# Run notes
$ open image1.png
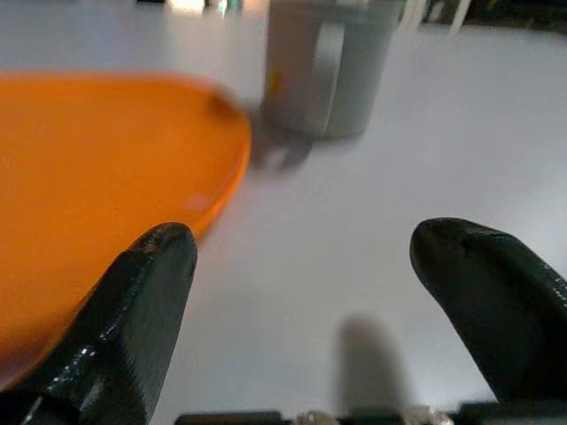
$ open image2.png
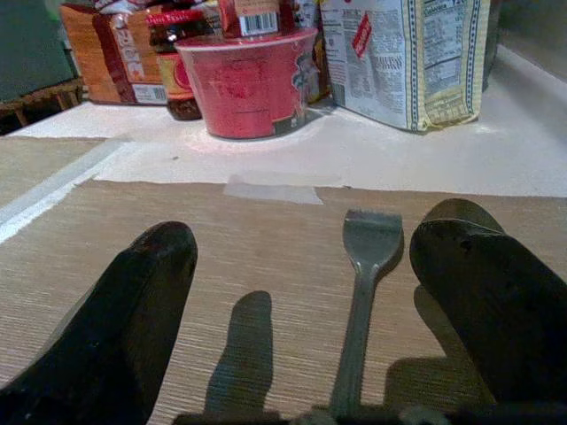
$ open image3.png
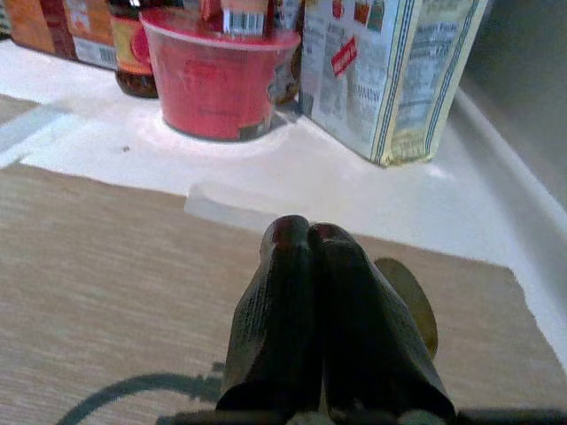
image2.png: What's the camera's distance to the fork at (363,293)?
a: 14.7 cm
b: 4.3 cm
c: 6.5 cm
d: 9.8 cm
a
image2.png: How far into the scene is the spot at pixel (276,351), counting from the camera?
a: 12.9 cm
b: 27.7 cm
a
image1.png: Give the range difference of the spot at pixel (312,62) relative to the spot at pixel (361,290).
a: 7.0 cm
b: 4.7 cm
a
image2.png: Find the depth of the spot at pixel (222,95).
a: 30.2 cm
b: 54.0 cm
a
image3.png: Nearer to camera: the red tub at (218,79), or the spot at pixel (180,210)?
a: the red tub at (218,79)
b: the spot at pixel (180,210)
b
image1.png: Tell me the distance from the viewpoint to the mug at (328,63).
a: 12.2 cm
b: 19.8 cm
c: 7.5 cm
b
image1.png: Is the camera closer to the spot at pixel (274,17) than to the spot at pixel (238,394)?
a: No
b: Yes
a
